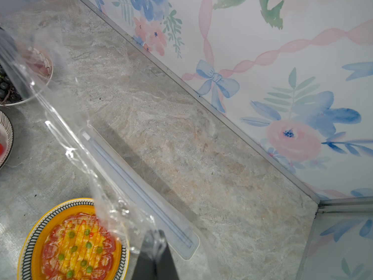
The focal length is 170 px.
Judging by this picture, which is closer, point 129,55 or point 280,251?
point 280,251

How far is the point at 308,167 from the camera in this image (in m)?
0.578

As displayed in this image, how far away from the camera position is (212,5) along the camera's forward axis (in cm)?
42.0

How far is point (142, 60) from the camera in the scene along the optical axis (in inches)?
22.23

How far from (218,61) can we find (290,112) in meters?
0.231

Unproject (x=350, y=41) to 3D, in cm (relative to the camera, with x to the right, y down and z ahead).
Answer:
(28.8, -16.4, 35.8)

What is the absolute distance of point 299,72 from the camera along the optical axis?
1.404 ft

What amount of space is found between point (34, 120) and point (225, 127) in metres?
0.560

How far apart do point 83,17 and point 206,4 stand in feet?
1.447

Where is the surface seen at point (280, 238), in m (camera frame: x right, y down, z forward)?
(0.254, 0.255, 0.508)

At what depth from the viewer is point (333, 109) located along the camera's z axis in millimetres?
444

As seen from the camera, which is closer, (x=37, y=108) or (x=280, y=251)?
(x=37, y=108)

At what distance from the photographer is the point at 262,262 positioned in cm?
46.4

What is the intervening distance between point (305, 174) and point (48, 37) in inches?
36.10

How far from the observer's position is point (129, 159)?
1.421 feet

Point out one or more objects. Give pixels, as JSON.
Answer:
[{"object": "long cream box", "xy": [144, 193]}, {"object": "film", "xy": [59, 129]}]

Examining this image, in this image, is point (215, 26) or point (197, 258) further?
point (215, 26)

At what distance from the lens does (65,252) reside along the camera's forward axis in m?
0.299
